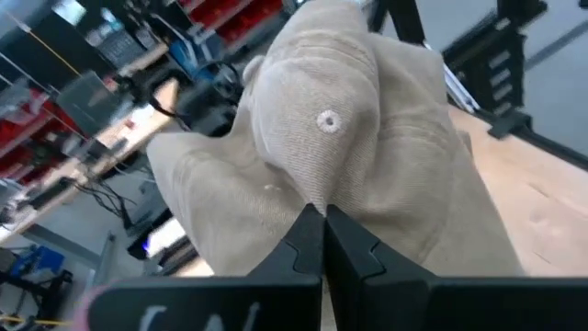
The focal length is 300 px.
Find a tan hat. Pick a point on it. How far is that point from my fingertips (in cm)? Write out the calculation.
Where the fingertips would meet: at (324, 220), depth ≈ 11.0 cm
Tan hat: at (342, 139), depth ≈ 11.2 cm
Ahead = object depth - fingertip depth = 11.2 - 11.0 = 0.2 cm
Right of the fingertips ≈ 0.7 cm
Down from the fingertips ≈ -3.0 cm
Distance = √(ahead² + right² + down²) = √(0.2² + 0.7² + (-3.0)²) = 3.1 cm
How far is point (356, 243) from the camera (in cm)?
7.4
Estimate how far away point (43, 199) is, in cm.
177.4
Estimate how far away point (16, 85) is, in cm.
391.8
